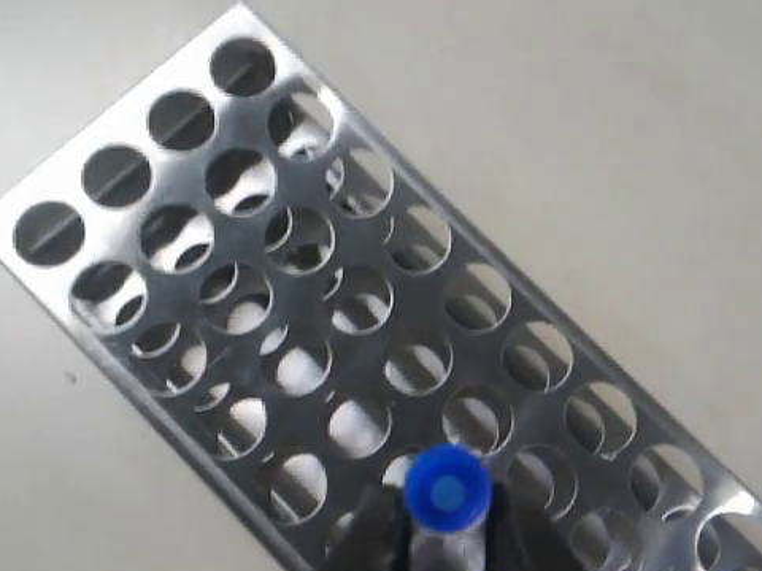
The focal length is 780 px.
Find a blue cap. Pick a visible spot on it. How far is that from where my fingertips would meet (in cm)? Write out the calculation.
Where the fingertips would meet: pixel (449, 542), depth: about 12.0 cm
Blue cap: pixel (446, 478), depth: about 10.0 cm
Forward = object depth - fingertip depth = 10.0 - 12.0 = -2.0 cm
Right of the fingertips: about 0.0 cm
Down from the fingertips: about -1.4 cm
Distance = sqrt(forward^2 + right^2 + down^2) = sqrt((-2.0)^2 + 0.0^2 + (-1.4)^2) = 2.4 cm
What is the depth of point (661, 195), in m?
0.345
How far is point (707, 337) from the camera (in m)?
0.333
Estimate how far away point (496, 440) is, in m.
0.238
